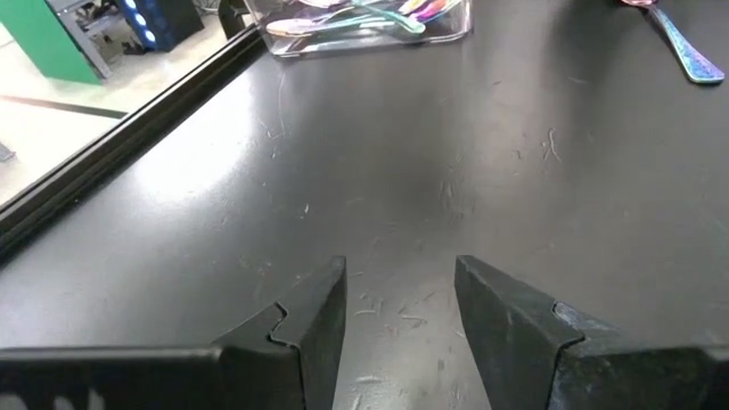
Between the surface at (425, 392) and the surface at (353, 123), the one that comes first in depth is the surface at (425, 392).
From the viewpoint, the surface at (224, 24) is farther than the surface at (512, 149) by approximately 25 cm.
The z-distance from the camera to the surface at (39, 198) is 29 cm.
